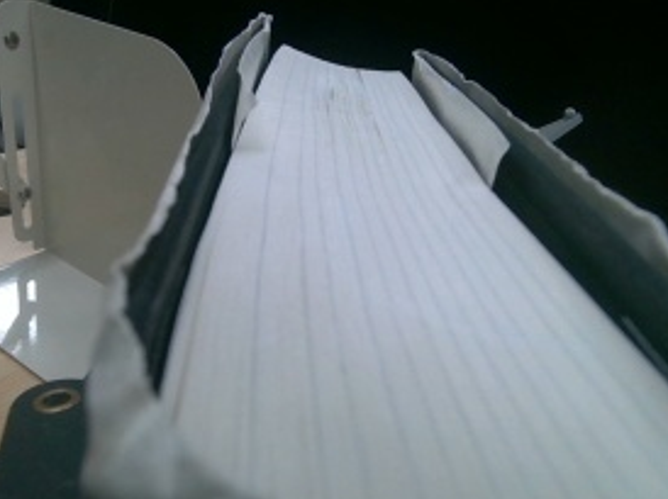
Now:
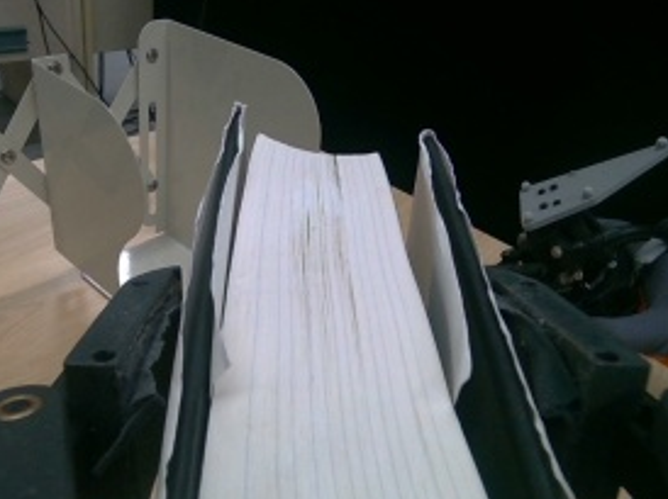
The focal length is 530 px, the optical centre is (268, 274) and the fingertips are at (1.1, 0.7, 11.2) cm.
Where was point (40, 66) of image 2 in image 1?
out of view
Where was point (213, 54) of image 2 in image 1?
[83, 37]
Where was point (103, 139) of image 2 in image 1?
out of view
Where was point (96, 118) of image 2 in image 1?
out of view
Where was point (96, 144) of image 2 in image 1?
out of view
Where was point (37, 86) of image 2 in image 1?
out of view
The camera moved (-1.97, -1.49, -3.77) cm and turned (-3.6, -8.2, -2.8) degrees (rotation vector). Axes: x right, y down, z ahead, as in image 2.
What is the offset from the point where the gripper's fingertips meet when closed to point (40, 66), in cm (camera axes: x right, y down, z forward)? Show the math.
Match in image 1: out of view, so can't triangulate
Depth by eye ≈ 29.1 cm
Right of the camera = (x − centre x) × depth / focal length = (40 − 268) × 29.1 / 530 = -12.5 cm
Down from the camera = (y − centre y) × depth / focal length = (66 − 274) × 29.1 / 530 = -11.4 cm
Offset = (right, down, depth) − fingertips = (-12.5, -11.4, 29.1) − (1.1, 0.7, 11.2) = (-13.6, -12.1, 17.9) cm
Between the fingers? no
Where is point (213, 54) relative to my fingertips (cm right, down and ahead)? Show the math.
Match in image 1: (83, 37)
Lens distortion: small
With the camera's turn undone = (83, 37) rotated by (3.6, 8.2, 2.8) degrees = (173, -1)
Parallax in y = -1 − 54 = -55 px
Pixels from centre = -1 − 274 = -275 px
Depth = (focal length × move down − pixels from centre × move ahead) / parallax = (530 × (-1.49) − (-275) × (-3.77)) / (-55) = (-789.7 − 1036.75) / (-55) = -1826.45 / (-55) = 33.2 cm
Right of the camera = (x − centre x) × depth / focal length = (213 − 268) × 33.2 / 530 = -3.4 cm
Down from the camera = (y − centre y) × depth / focal length = (54 − 274) × 33.2 / 530 = -13.8 cm
Offset = (right, down, depth) − fingertips = (-3.4, -13.8, 33.2) − (1.1, 0.7, 11.2) = (-4.5, -14.5, 22.0) cm
Between the fingers? no
